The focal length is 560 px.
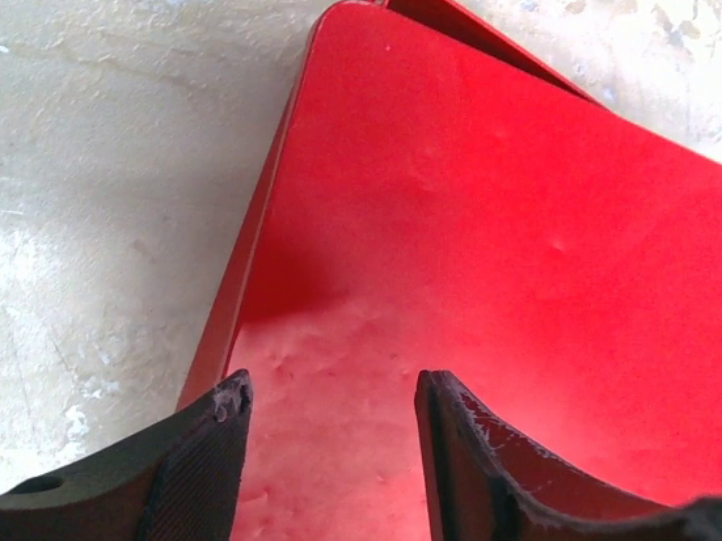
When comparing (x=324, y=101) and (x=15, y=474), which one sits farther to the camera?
(x=15, y=474)

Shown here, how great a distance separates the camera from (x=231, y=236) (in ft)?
0.759

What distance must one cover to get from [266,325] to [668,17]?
0.295 metres

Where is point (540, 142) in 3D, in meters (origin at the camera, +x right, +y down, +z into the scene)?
(0.065, -0.046, 0.203)

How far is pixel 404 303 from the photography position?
0.190 meters

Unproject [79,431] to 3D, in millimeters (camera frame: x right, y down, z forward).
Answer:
(-108, 62, 217)

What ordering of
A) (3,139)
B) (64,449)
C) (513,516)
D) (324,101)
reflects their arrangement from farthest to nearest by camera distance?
(64,449) > (3,139) > (324,101) > (513,516)

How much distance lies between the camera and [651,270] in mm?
224

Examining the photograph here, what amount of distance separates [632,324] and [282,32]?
184mm

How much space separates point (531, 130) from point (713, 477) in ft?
0.567

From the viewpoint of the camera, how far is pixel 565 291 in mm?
214

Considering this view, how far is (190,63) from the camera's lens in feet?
0.709

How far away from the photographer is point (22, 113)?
196 millimetres

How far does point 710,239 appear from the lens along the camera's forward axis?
22.7cm

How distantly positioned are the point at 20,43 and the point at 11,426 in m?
0.135

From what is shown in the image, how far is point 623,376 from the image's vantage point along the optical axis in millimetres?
223

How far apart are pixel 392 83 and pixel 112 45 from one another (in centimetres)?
10.4

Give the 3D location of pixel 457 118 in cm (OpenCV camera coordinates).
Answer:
(3.3, -5.1, 19.0)

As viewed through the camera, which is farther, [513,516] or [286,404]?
[286,404]

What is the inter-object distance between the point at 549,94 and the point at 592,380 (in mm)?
111

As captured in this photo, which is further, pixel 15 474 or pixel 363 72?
pixel 15 474

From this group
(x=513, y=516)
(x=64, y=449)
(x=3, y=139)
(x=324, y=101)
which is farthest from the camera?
(x=64, y=449)

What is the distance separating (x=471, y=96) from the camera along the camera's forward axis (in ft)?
0.626
